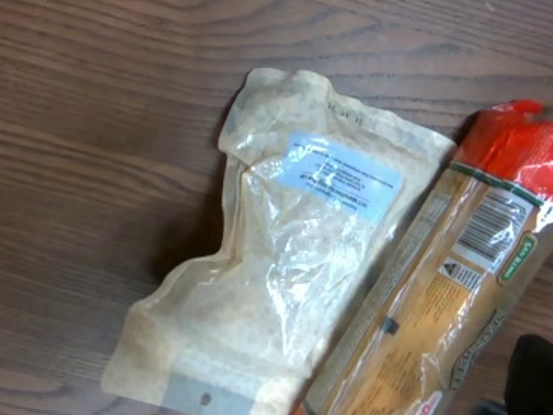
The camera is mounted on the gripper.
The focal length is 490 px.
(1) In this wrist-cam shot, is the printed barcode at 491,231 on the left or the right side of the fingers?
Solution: right
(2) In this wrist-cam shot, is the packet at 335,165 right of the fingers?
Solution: Yes
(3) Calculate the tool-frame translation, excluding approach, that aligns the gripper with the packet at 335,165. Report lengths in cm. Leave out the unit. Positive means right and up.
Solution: [5.4, -4.0]
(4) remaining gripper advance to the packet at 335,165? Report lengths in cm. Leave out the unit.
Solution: 19.3
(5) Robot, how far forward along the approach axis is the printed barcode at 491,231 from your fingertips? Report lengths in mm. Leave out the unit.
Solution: 162
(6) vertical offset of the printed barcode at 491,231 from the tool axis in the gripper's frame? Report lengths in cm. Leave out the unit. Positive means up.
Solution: -6.7
